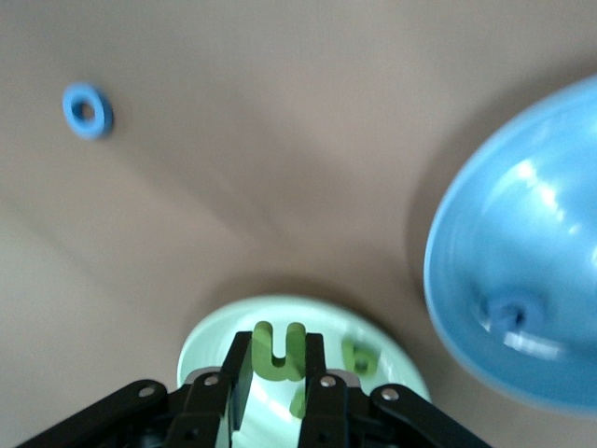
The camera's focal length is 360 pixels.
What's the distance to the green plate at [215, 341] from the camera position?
271 millimetres
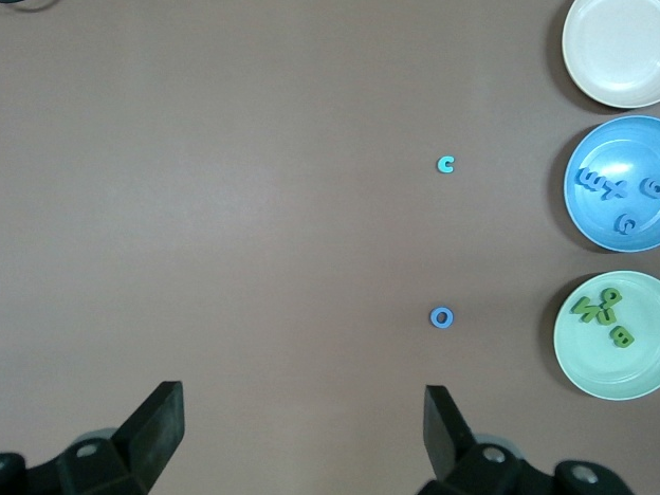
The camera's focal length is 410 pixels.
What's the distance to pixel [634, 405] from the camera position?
641 millimetres
